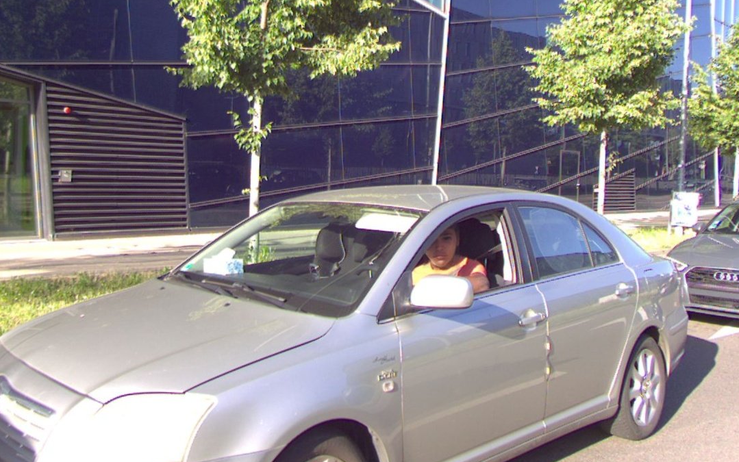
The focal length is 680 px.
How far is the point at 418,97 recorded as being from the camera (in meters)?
17.9

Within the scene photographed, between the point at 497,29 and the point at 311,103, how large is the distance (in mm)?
7926

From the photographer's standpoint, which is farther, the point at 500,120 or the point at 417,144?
the point at 500,120

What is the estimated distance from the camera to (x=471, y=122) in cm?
1979

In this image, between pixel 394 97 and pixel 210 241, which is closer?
pixel 210 241

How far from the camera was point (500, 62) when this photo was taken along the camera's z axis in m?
20.6

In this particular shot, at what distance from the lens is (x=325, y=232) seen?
426cm

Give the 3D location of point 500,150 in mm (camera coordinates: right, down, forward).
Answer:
(3846, -2341, 20929)

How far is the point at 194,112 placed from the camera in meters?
12.9

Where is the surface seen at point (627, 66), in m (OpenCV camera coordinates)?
(5.31, -3.32, 14.82)

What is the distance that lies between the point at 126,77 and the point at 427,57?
28.8ft

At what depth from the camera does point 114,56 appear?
1146cm

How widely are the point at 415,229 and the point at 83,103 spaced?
976 cm

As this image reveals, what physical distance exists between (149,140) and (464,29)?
410 inches

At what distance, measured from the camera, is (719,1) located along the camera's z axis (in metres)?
33.8

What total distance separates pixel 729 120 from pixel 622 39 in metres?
10.2

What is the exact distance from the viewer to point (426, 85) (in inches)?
715

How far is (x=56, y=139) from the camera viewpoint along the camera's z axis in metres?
11.0

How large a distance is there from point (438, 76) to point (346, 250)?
14.9 metres

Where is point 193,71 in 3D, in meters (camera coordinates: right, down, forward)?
(-2.55, -2.22, 9.51)

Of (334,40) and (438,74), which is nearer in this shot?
(334,40)

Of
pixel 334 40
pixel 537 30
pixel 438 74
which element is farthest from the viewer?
pixel 537 30

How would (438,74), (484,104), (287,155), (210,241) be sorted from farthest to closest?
1. (484,104)
2. (438,74)
3. (287,155)
4. (210,241)
